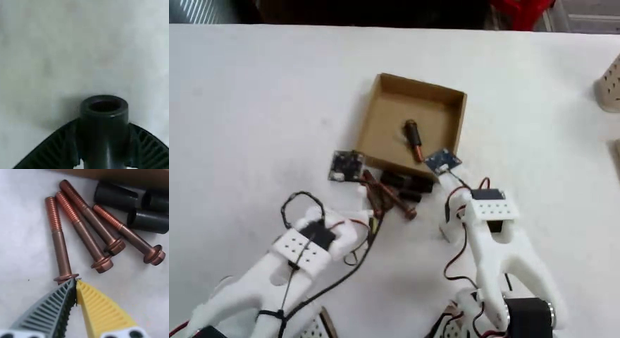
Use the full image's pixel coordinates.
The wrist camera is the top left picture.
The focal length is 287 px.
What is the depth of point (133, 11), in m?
0.115
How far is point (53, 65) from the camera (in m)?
0.124
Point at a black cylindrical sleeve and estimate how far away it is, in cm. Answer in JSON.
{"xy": [104, 150], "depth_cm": 12.2}
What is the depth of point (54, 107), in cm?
13.2
